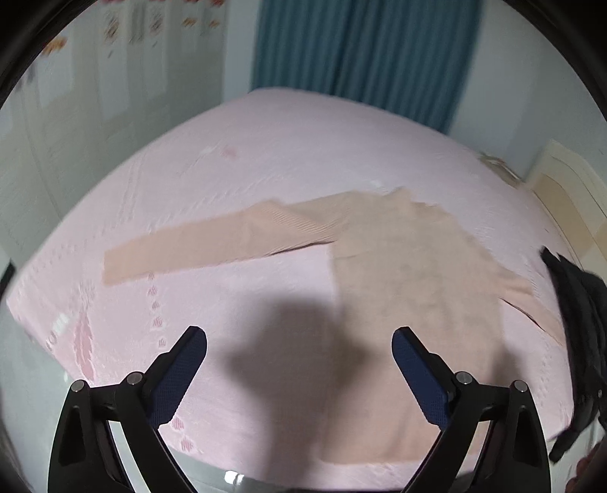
<question>How far away from the viewer does the spot at (x=225, y=420) sit?</question>
<answer>18.1 cm</answer>
<question>Estimate depth: the spot at (x=307, y=300).</question>
<answer>28.8 cm</answer>
<question>Is the distance from the camera to the spot at (x=448, y=143) smaller than the distance from the camera to the spot at (x=343, y=454)? Answer yes or no.</question>
<answer>no</answer>
<question>hey which is further back, the spot at (x=301, y=445) or the spot at (x=215, y=321)</question>
<answer>the spot at (x=215, y=321)</answer>
<question>What's the camera depth reading for the spot at (x=132, y=318)?</question>
<answer>23.1 cm</answer>
